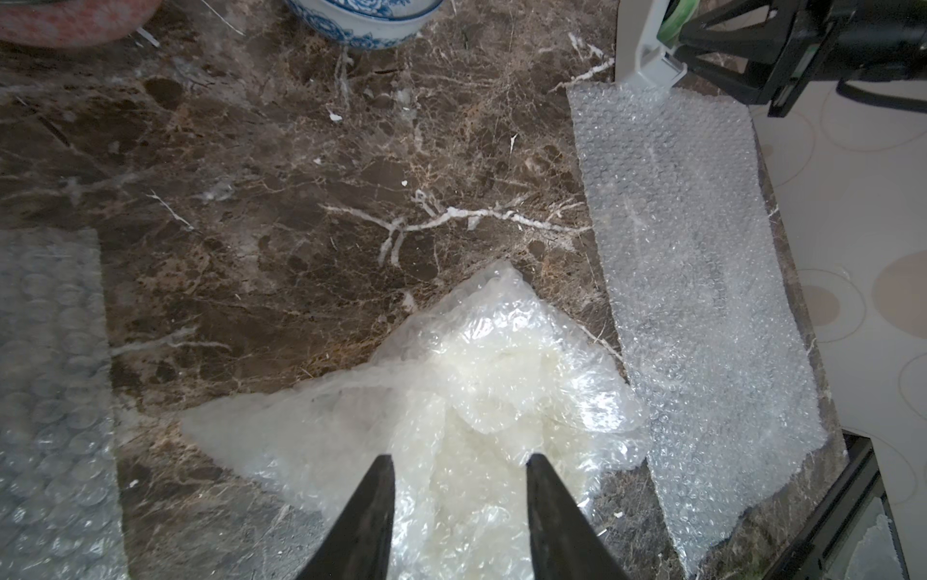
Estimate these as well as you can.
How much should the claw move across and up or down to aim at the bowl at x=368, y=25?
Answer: Left by 5 centimetres; up by 13 centimetres
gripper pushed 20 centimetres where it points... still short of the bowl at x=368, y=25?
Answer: No
